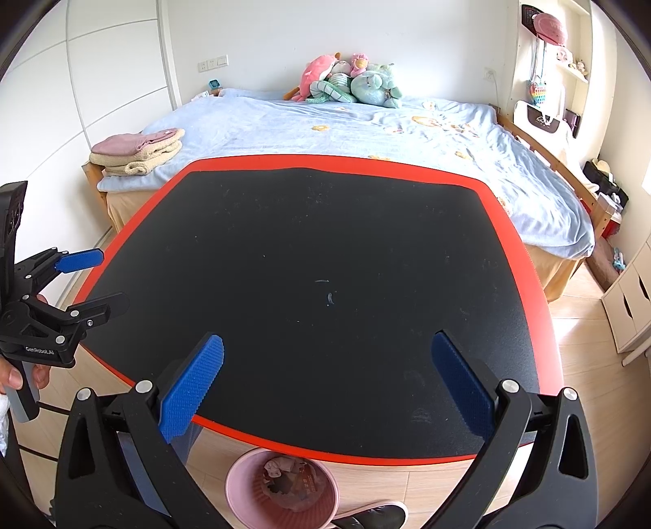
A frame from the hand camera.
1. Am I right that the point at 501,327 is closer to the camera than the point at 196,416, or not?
Nope.
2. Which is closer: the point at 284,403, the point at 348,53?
Between the point at 284,403 and the point at 348,53, the one closer to the camera is the point at 284,403.
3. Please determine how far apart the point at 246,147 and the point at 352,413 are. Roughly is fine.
The direct distance between the point at 246,147 and the point at 352,413 works out to 80 cm.
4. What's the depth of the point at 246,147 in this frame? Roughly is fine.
By my estimate, the point at 246,147 is 74 cm from the camera.
